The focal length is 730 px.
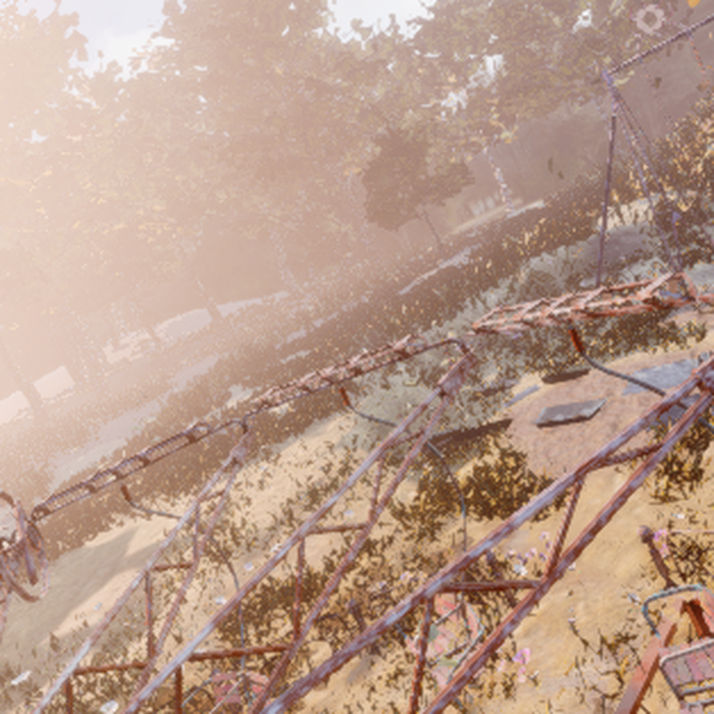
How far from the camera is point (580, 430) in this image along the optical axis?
14179 millimetres

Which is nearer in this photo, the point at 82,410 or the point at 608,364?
the point at 608,364

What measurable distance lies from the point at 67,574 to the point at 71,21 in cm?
5900

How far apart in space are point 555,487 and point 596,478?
28.5ft

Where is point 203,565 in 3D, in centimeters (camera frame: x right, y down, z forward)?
(-312, 413, 1589)

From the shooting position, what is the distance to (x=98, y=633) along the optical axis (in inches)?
195

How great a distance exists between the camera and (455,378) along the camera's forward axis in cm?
564

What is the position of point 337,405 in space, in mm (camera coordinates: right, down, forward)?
(-517, 1250, 21176)

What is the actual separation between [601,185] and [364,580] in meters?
34.7

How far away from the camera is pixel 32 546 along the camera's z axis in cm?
668

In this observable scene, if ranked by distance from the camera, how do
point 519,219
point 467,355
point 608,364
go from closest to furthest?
1. point 467,355
2. point 608,364
3. point 519,219

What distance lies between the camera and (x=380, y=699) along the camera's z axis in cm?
926

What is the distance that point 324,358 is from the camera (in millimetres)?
30432

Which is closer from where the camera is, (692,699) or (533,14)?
(692,699)

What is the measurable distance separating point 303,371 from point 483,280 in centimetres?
807

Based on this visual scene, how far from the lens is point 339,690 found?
388 inches

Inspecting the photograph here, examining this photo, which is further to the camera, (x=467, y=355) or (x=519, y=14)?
(x=519, y=14)

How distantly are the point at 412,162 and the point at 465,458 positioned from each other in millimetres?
31614

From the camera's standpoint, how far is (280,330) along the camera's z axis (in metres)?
49.7

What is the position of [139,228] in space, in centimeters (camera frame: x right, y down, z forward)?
(-2285, -1393, 7642)

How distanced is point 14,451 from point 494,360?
40074 millimetres

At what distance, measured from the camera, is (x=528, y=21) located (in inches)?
2102

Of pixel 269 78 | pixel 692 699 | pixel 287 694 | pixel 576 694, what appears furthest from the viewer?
pixel 269 78
